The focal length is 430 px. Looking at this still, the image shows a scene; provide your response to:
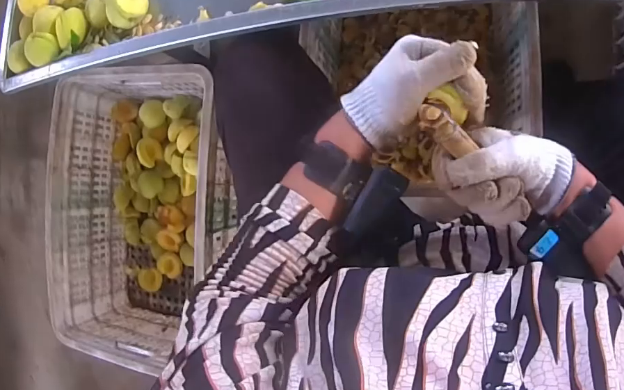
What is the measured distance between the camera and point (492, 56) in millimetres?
725

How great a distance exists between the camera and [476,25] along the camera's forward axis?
0.770m

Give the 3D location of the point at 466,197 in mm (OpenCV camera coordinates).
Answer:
(133, 3, 353)

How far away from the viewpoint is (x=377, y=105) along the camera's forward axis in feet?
1.192

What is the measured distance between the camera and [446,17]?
0.749 meters

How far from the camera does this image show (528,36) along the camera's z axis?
1.787ft

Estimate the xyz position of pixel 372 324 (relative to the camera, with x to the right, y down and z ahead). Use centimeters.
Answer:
(4.0, 9.1, 28.9)

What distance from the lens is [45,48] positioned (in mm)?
507

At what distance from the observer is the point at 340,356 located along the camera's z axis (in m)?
0.259

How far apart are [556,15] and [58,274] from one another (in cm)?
120.9

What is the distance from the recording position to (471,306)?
1.002 feet

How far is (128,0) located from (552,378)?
0.608 meters

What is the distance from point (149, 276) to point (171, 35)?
2.047 feet

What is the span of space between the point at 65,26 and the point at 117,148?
0.419 m

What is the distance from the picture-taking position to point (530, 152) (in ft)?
1.104

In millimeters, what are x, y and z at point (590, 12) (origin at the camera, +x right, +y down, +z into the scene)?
(617, -403, 745)
